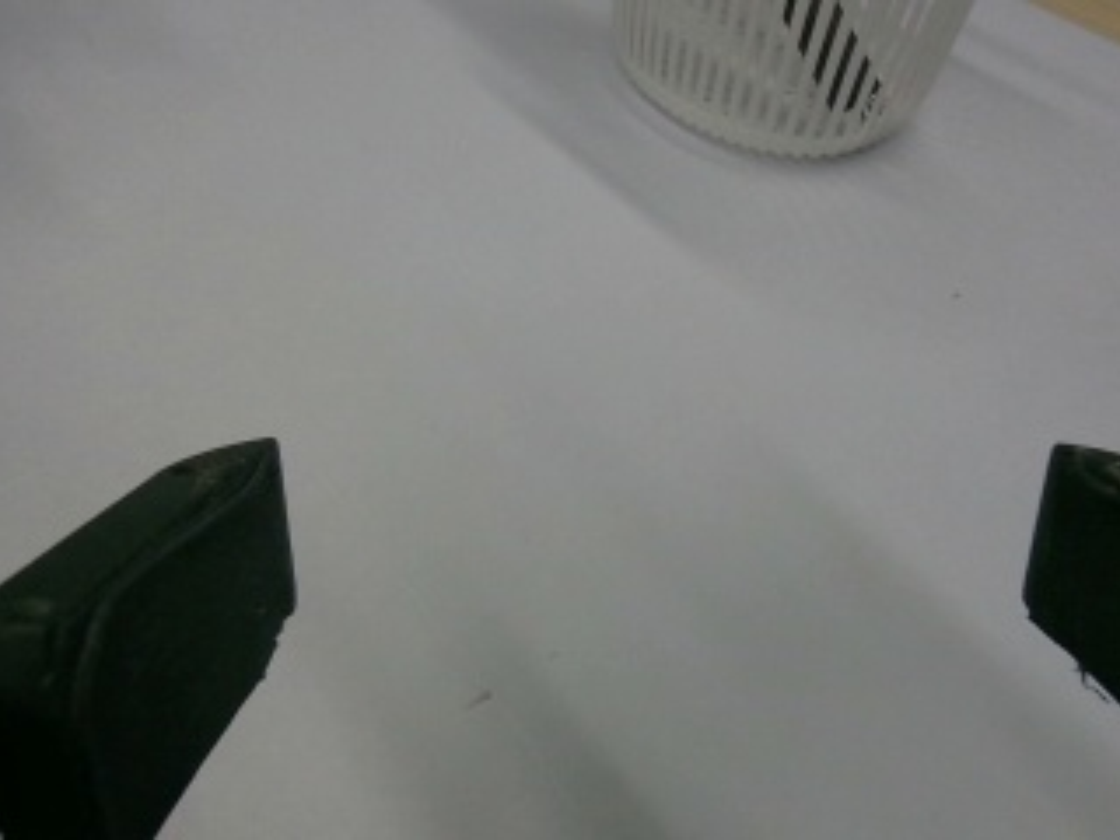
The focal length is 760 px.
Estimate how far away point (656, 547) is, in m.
0.19
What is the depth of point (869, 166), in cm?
28.0
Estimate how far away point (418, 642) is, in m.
0.18
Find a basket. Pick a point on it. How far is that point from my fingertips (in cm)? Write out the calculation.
Where the fingertips would meet: pixel (653, 463), depth ~ 11.2 cm
Basket: pixel (789, 61), depth ~ 24.2 cm
Ahead = object depth - fingertip depth = 24.2 - 11.2 = 13.0 cm
Right of the fingertips ~ 5.4 cm
Down from the fingertips ~ -12.1 cm
Total distance = sqrt(ahead**2 + right**2 + down**2) = sqrt(13.0**2 + 5.4**2 + (-12.1)**2) = 18.6 cm
